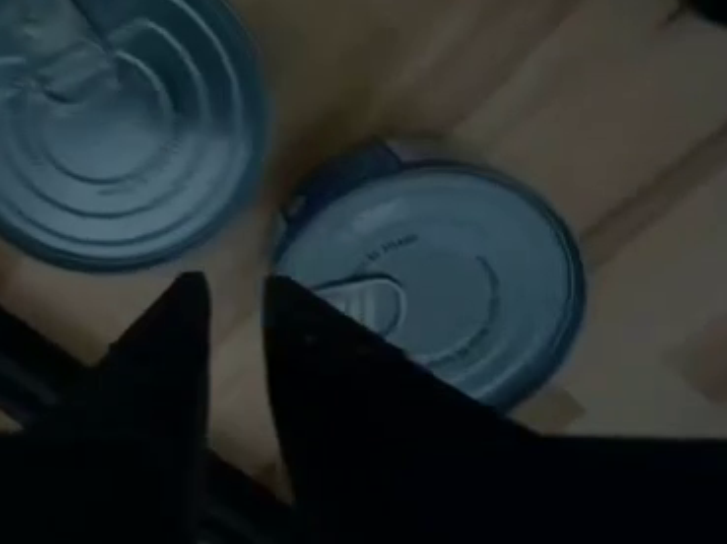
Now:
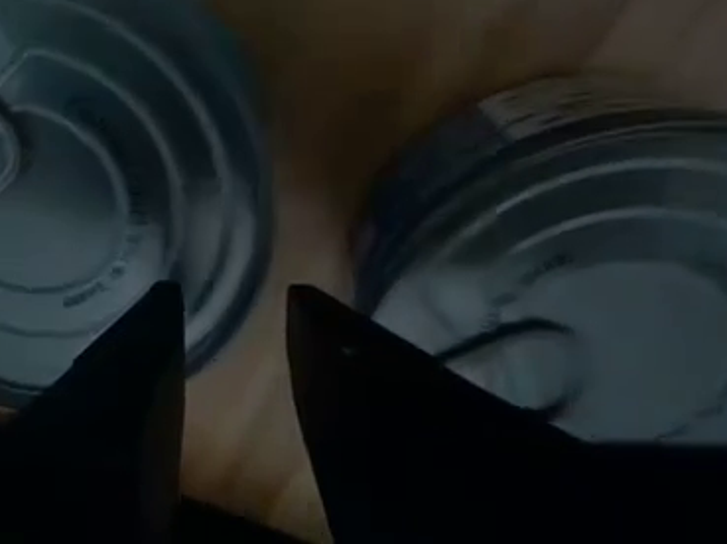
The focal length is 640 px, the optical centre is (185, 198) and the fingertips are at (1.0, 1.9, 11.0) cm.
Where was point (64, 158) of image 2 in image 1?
[137, 94]
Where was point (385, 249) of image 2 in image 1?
[307, 214]
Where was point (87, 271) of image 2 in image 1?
[122, 174]
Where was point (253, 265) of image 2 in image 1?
[236, 193]
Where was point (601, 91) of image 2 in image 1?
[452, 151]
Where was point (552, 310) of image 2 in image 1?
[395, 270]
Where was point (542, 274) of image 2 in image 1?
[394, 247]
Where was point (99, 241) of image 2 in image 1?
[139, 156]
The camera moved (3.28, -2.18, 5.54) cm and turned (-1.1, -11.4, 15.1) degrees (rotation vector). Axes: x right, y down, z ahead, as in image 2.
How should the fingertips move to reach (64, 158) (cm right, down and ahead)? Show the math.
In image 1: (137, 94)
Lens distortion: small
Corrected for the turn = (137, 94) rotated by (1.1, 11.4, -15.1) degrees = (236, 81)
Shift in x = 236 - 64 = 172 px
Pixels from centre = 236 - 185 = 51 px
Depth = (focal length · move right - pixels from centre · move ahead) / shift = (640 · 3.28 - 51 · 5.54) / 172 = (2099.2 - 282.54) / 172 = 1816.66 / 172 = 10.6 cm
Right of the camera = (x - centre x) · depth / focal length = (64 - 185) · 10.6 / 640 = -2.0 cm
Down from the camera = (y - centre y) · depth / focal length = (158 - 198) · 10.6 / 640 = -0.7 cm
Offset = (right, down, depth) - fingertips = (-2.0, -0.7, 10.6) - (1.0, 1.9, 11.0) = (-3.0, -2.6, -0.4) cm
Between the fingers? no
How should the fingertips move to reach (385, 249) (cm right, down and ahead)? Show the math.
In image 1: (307, 214)
Lens distortion: small
Corrected for the turn = (307, 214) rotated by (1.1, 11.4, -15.1) degrees = (443, 151)
Shift in y = 151 - 249 = -98 px
Pixels from centre = 151 - 198 = -47 px
Depth = (focal length · move down - pixels from centre · move ahead) / shift = (640 · (-2.18) - (-47) · 5.54) / (-98) = (-1395.2 - (-260.38)) / (-98) = -1134.82 / (-98) = 11.6 cm
Right of the camera = (x - centre x) · depth / focal length = (385 - 185) · 11.6 / 640 = 3.6 cm
Down from the camera = (y - centre y) · depth / focal length = (249 - 198) · 11.6 / 640 = 0.9 cm
Offset = (right, down, depth) - fingertips = (3.6, 0.9, 11.6) - (1.0, 1.9, 11.0) = (2.6, -1.0, 0.6) cm
Between the fingers? maybe
